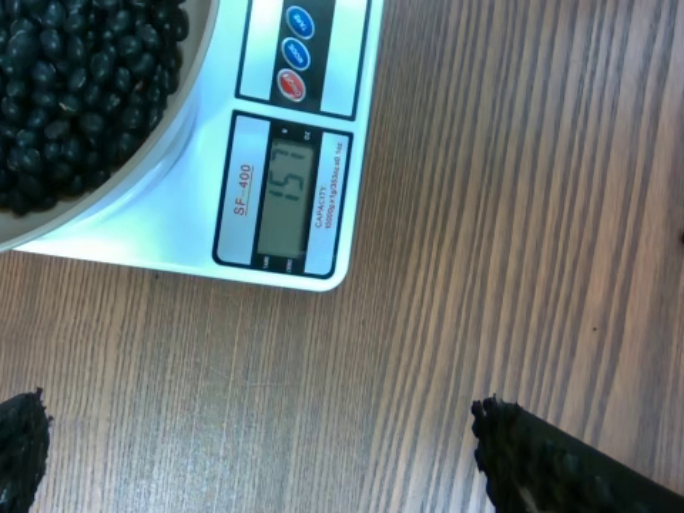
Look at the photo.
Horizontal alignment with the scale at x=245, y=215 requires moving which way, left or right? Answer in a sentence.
To line up with the scale, the gripper must shift left.

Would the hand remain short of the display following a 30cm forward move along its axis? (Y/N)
N

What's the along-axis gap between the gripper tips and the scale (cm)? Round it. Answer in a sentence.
Along the tool axis, the scale sits beyond the tool tip by 12cm.

